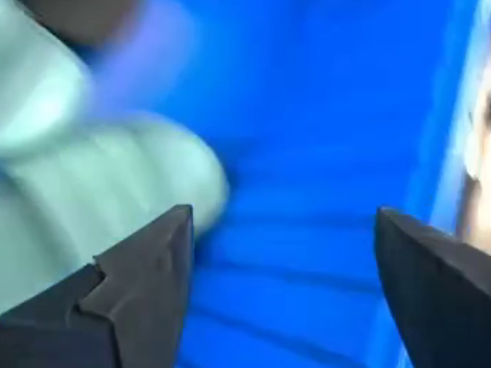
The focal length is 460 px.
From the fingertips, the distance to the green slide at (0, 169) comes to 22.6 cm.
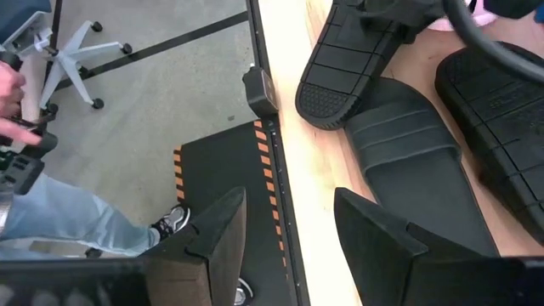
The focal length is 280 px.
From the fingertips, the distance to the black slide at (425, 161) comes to 19.0 cm.
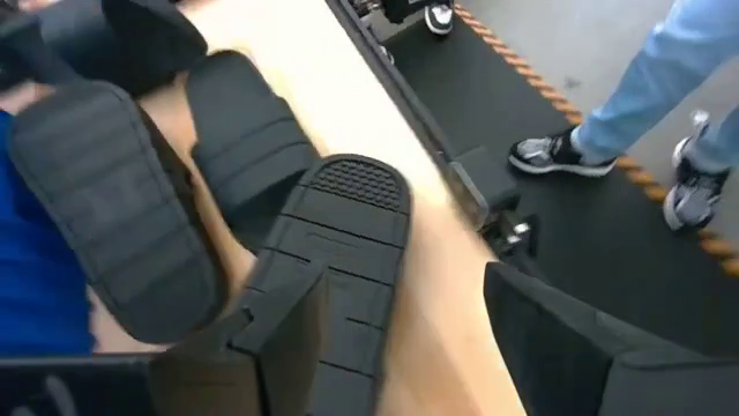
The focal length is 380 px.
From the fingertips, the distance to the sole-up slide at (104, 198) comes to 27.9 cm.
